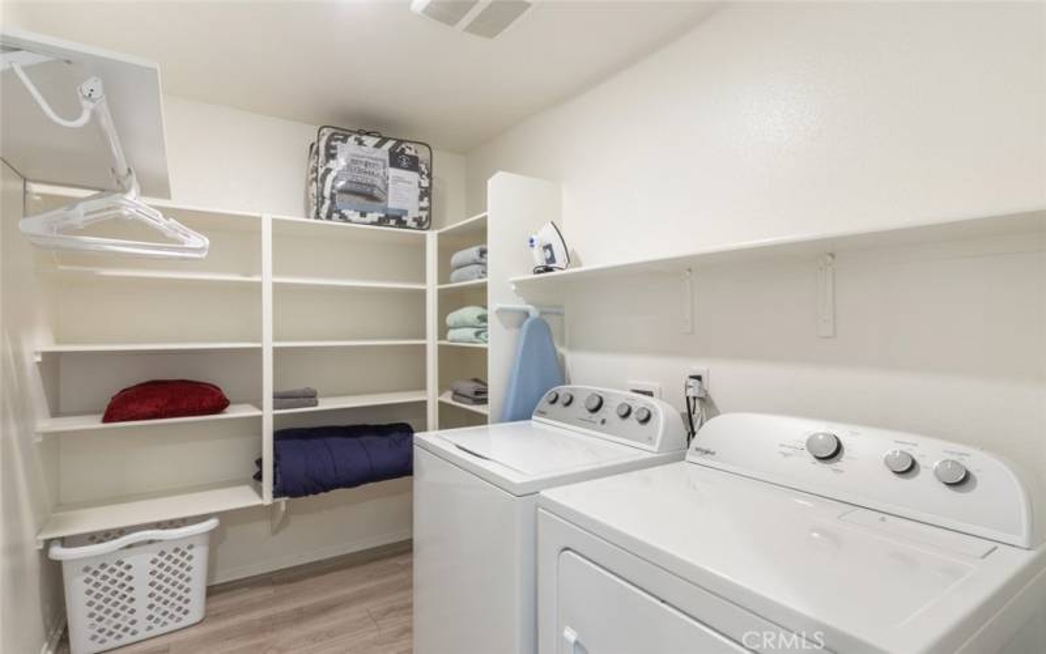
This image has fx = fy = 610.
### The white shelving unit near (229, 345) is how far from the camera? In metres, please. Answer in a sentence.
The white shelving unit near (229, 345) sits about 2.15 meters away.

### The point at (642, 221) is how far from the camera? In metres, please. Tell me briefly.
Approximately 1.98 meters.

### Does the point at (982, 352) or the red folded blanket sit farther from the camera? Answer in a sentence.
The red folded blanket is the more distant one.

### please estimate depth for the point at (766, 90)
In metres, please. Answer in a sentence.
I'd say 1.63 meters.

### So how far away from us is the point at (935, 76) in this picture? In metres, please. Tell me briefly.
Roughly 1.33 meters from the viewpoint.

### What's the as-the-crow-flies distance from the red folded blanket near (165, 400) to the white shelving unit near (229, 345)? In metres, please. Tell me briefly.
~0.27 meters

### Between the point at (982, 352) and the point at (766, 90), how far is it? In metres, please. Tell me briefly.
~0.83 meters

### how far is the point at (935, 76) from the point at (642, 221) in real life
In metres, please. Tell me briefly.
Close to 0.85 meters.

